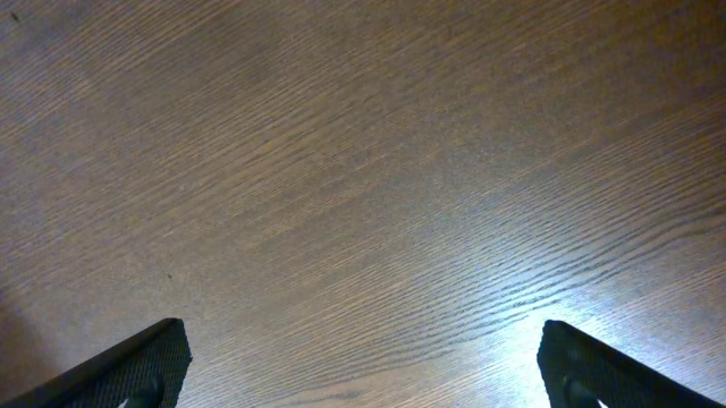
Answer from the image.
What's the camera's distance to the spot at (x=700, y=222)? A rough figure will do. Approximately 24cm.
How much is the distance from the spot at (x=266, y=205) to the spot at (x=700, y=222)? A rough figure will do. I get 29cm.
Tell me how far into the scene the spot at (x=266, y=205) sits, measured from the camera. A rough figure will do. Roughly 24cm.
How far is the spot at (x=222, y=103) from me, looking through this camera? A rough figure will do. Close to 23cm.
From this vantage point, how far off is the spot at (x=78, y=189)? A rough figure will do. 24cm.
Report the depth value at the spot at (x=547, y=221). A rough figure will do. It's about 24cm away.
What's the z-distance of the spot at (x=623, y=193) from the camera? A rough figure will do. Close to 24cm.
